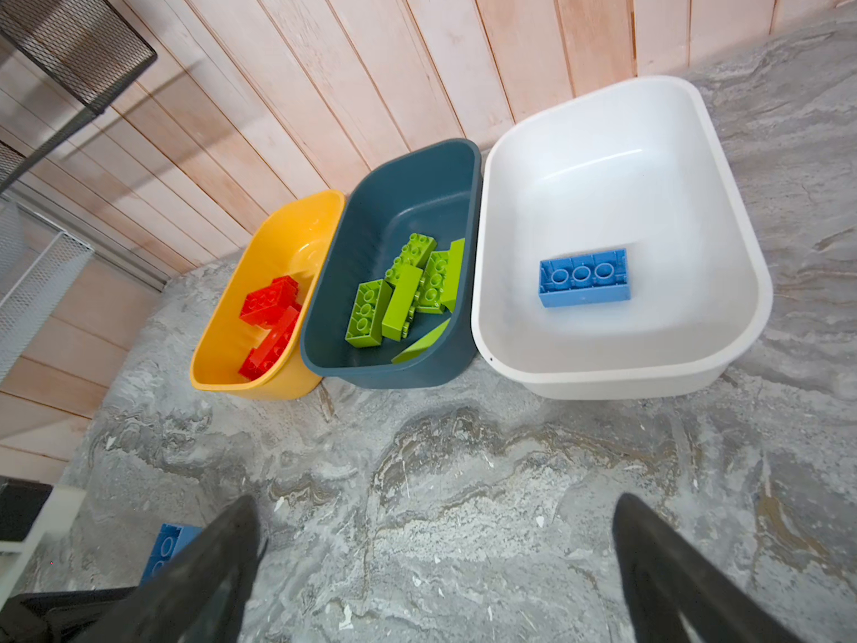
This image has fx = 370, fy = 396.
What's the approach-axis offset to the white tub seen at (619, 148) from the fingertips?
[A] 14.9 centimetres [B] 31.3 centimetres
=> B
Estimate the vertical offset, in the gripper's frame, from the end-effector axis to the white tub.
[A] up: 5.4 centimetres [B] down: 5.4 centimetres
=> A
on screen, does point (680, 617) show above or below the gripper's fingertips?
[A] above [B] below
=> B
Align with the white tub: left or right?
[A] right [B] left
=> A
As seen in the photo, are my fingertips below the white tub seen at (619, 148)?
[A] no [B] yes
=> B
